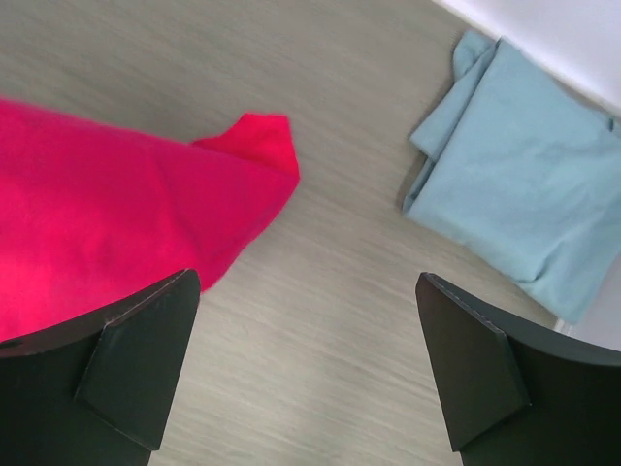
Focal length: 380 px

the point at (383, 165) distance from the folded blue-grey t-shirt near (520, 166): 150 millimeters
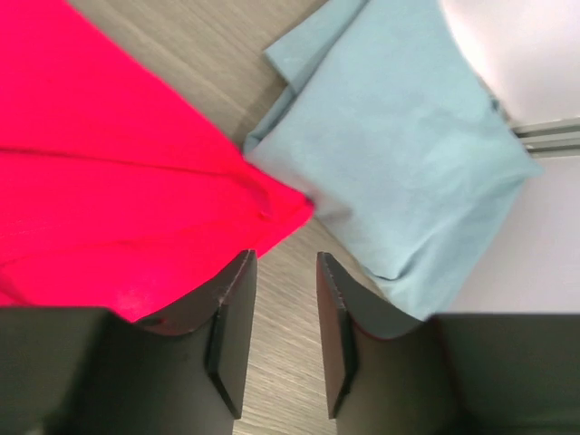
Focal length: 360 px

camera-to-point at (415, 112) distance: 300 millimeters
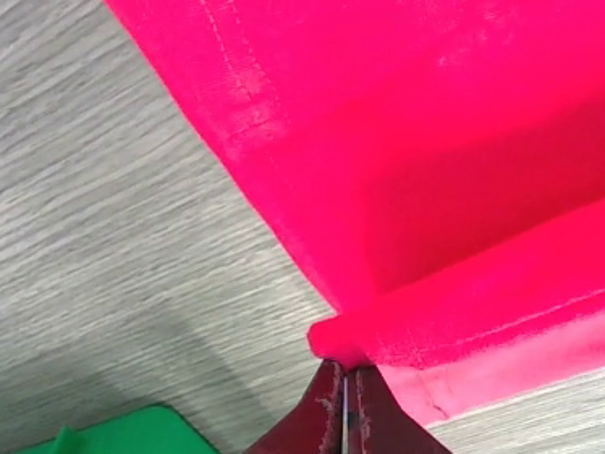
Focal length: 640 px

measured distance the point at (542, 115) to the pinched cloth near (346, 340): 75 millimeters
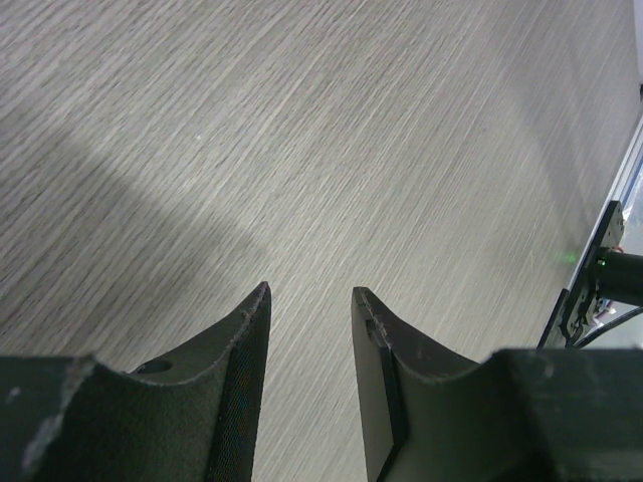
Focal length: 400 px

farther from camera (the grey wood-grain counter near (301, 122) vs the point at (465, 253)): The point at (465, 253)
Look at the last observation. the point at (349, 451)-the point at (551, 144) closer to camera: The point at (349, 451)
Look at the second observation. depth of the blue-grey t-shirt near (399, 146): 292 millimeters
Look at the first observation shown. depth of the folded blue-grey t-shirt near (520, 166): 416 millimeters
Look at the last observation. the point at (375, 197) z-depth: 229 millimeters
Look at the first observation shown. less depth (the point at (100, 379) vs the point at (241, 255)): The point at (100, 379)
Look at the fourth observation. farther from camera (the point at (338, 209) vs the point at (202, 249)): The point at (338, 209)
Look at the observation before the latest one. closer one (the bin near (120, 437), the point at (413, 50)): The point at (413, 50)
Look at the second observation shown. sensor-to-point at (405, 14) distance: 283 millimeters
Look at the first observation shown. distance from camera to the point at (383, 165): 427 millimeters
